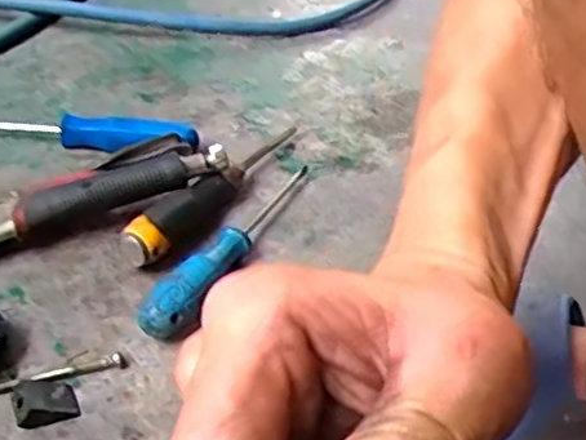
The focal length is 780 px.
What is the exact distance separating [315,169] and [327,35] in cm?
24.8

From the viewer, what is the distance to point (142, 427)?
0.41 m

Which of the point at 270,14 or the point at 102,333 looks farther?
the point at 270,14

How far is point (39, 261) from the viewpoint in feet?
1.62

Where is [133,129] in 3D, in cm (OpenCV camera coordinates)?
(-11.8, -6.7, 58.9)

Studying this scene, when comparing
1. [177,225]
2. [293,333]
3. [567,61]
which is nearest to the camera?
[293,333]

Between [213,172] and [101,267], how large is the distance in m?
0.10

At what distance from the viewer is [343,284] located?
7.08 inches

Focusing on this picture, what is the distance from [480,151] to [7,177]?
40.1 centimetres

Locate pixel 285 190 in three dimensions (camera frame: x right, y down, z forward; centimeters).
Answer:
(-0.5, -2.2, 57.4)

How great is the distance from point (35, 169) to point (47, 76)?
13.9 centimetres

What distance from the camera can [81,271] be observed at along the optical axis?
0.49m

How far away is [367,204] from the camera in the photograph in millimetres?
578

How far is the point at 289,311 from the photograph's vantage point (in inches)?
6.75

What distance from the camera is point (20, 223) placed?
0.49 metres

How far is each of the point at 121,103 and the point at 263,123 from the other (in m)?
0.12

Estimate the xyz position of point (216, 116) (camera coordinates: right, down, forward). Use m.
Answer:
(-0.063, -0.085, 0.655)

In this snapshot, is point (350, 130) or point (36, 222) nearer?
point (36, 222)

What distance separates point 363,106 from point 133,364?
344mm

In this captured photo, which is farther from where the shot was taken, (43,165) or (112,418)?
(43,165)

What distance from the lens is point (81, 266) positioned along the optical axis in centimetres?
49.6

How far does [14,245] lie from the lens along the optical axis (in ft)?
1.60

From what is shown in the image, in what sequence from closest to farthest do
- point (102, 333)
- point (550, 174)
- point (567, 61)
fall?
point (567, 61)
point (550, 174)
point (102, 333)
